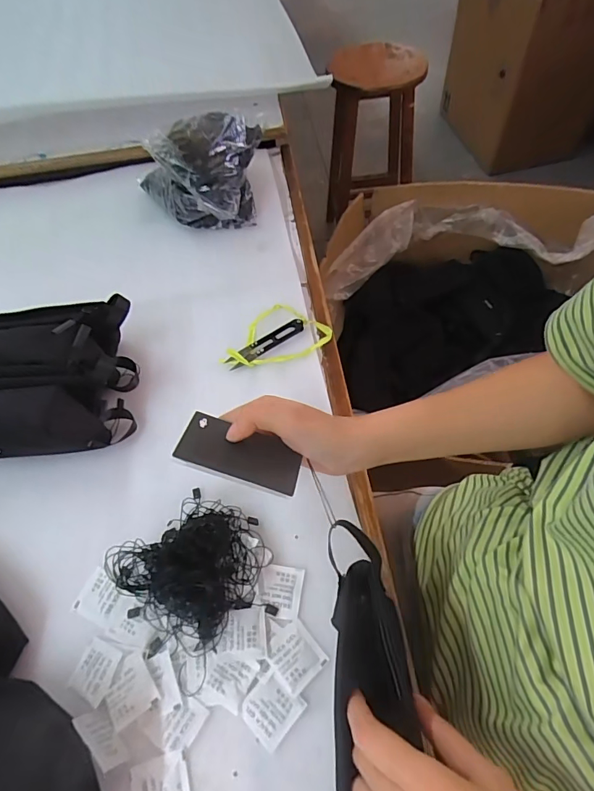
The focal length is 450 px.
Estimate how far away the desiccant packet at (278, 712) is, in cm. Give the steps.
Opposite edges: (300, 695), (260, 744)
Physical span ≈ 4.8 cm
Apparent span = √((300 − 260)² + (744 − 695)²) = 63 px
Depth = focal length × physical span / apparent span = 450 × 4.8 / 63 = 34.3 cm
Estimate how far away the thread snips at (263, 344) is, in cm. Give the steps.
Opposite edges: (232, 366), (304, 324)
Physical span ≈ 9.9 cm
Apparent span = √((304 − 232)² + (366 − 324)²) = 83 px
Depth = focal length × physical span / apparent span = 450 × 9.9 / 83 = 53.7 cm
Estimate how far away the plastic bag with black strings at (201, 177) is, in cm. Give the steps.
Opposite edges: (139, 184), (250, 184)
Physical span ≈ 15.5 cm
Apparent span = 250 − 139 = 111 px
Depth = focal length × physical span / apparent span = 450 × 15.5 / 111 = 62.8 cm
